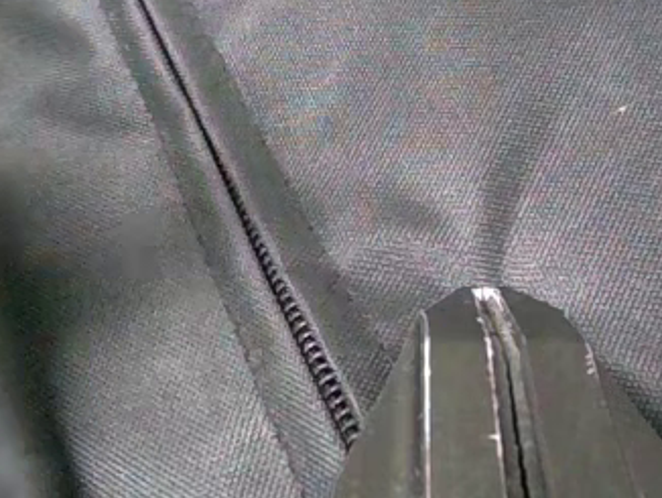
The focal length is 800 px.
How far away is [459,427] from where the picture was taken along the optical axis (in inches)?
2.71

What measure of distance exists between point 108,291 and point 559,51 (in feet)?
0.252

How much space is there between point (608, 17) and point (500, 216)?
0.037 meters

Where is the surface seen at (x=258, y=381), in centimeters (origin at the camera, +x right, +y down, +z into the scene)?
(-0.9, 1.7, 10.7)

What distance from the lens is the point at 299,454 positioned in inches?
3.91

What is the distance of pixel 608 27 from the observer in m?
0.115

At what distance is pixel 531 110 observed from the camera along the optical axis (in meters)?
0.112

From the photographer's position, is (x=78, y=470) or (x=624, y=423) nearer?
(x=624, y=423)

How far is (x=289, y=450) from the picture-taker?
10.0 centimetres

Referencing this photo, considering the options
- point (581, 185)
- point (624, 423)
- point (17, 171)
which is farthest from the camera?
point (17, 171)

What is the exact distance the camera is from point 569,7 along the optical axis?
0.388ft

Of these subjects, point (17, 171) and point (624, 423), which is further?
point (17, 171)

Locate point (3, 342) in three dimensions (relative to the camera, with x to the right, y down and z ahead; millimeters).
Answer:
(-50, 14, 127)

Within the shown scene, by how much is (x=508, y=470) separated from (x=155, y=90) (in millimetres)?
102

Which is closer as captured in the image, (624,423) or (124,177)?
(624,423)

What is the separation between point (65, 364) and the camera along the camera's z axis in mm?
122

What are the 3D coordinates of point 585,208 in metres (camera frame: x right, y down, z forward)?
(0.033, -0.005, 0.102)

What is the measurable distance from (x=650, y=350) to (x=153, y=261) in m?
0.074

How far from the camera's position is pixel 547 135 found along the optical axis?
0.109 m

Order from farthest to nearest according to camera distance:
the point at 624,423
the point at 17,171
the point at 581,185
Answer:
the point at 17,171, the point at 581,185, the point at 624,423

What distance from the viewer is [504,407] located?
0.233 ft

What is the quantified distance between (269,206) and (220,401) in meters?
0.030

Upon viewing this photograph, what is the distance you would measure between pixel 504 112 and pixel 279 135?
3.6 cm
